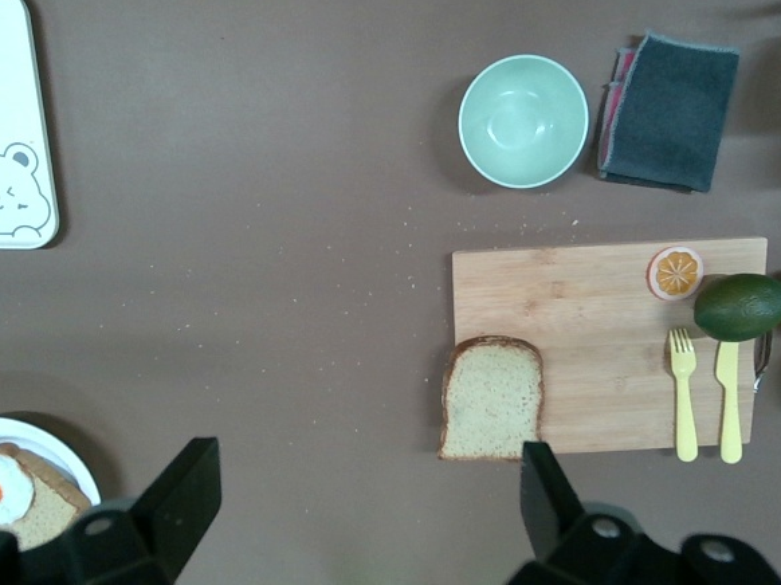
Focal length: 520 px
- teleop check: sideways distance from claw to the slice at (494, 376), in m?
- 0.104 metres to the right.
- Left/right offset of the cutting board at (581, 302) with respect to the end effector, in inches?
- 7.8 inches to the right.
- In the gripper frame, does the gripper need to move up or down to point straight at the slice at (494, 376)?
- Down.
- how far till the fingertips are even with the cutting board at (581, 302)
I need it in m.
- 0.387 metres.
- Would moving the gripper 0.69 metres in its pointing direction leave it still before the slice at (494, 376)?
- No.
